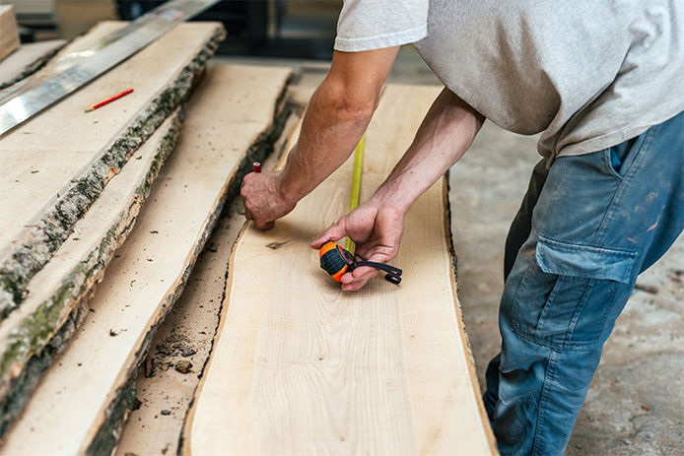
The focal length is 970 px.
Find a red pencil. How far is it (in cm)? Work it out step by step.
Pixel: (109, 99)
Opposite edges: (86, 111), (132, 89)
Size in the image = √((132 - 86)² + (111 - 89)²) = 51 px
True size ≈ 10.0 cm
Depth = focal length · true size / size in the image = 970 · 10.0 / 51 = 190.2 cm
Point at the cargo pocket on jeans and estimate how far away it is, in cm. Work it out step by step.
Pixel: (570, 293)
Opposite edges: (522, 335), (617, 249)
Size in the image = √((617 - 522)² + (335 - 249)²) = 128 px
True size ≈ 19.3 cm
Depth = focal length · true size / size in the image = 970 · 19.3 / 128 = 146.3 cm
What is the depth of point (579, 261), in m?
1.43
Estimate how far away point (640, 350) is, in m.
2.09
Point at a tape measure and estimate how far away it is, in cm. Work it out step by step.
Pixel: (348, 263)
Opposite edges: (318, 255), (400, 276)
Size in the image = √((400 - 318)² + (276 - 255)²) = 85 px
True size ≈ 13.0 cm
Depth = focal length · true size / size in the image = 970 · 13.0 / 85 = 148.4 cm
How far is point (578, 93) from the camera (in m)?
1.36
